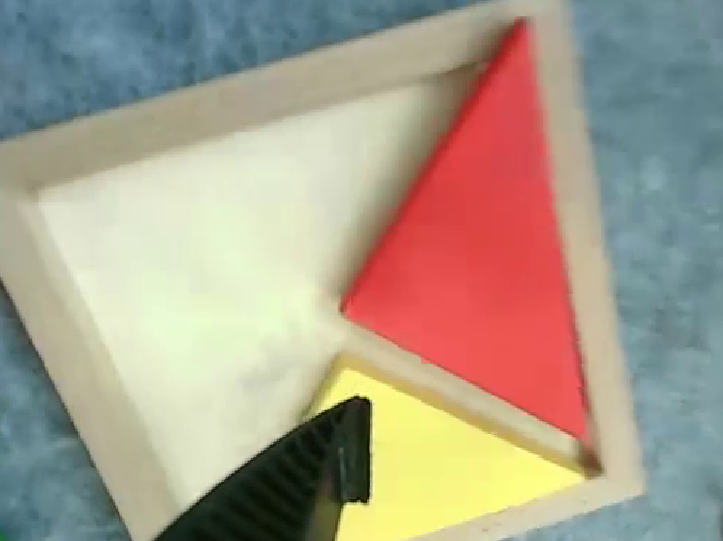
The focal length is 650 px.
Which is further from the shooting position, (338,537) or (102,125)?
(338,537)

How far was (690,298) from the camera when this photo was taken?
0.155m

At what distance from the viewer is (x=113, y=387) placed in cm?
14.4

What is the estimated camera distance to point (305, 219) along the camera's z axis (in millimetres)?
143

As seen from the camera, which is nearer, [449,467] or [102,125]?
[102,125]

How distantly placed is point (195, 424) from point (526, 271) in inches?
3.25

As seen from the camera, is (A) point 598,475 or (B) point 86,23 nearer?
(B) point 86,23

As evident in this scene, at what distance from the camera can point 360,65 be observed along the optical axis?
130 mm

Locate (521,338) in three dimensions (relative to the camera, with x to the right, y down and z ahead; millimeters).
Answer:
(36, 15, 144)

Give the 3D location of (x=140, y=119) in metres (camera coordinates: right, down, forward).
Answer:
(-0.042, -0.029, 0.131)

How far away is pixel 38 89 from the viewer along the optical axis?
136mm

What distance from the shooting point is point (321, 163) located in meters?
0.139

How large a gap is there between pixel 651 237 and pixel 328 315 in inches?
3.07

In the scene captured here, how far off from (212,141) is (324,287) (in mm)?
38

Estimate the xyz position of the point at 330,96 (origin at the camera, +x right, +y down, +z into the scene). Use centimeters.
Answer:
(-0.6, -3.4, 13.1)

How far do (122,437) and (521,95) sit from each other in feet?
0.366

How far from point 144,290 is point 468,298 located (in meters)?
0.070

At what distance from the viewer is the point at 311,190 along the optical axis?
0.141m

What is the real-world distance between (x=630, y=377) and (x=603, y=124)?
2.49 inches

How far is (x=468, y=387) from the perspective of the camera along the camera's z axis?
154mm

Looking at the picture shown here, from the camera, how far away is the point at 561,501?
15.6cm
